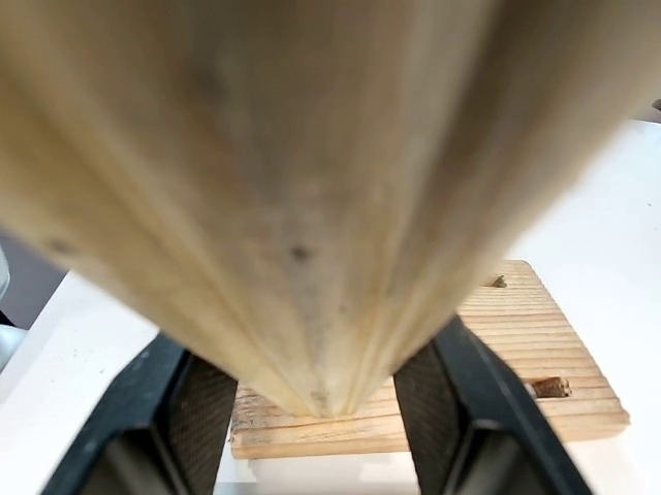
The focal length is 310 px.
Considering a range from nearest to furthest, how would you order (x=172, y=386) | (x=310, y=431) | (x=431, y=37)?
(x=431, y=37) < (x=172, y=386) < (x=310, y=431)

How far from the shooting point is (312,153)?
0.038m

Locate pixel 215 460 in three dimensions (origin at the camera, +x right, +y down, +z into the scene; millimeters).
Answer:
(-27, 49, 78)

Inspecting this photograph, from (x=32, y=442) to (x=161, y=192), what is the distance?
21.9 centimetres

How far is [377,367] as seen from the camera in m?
0.068

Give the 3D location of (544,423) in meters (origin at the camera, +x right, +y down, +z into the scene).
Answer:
(0.035, 0.025, 0.050)

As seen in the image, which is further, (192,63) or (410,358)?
(410,358)

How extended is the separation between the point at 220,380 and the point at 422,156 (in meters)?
0.064

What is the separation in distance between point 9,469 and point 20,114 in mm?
215

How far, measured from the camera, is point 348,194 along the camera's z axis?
0.131 feet

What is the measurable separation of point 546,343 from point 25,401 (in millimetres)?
314

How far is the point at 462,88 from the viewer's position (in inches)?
1.45

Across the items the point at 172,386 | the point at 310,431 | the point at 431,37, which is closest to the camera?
the point at 431,37

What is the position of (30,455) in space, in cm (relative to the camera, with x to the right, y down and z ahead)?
(-16.0, 10.3, 16.5)

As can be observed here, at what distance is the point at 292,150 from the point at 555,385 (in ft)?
0.677

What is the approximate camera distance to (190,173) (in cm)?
4.1

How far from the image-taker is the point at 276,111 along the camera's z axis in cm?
3.7

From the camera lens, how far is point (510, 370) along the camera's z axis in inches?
2.29

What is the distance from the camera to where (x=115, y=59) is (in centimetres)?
3.9

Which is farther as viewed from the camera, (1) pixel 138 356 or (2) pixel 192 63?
(1) pixel 138 356

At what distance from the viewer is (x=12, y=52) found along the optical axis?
4.2 cm

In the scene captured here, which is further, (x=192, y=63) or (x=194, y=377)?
(x=194, y=377)
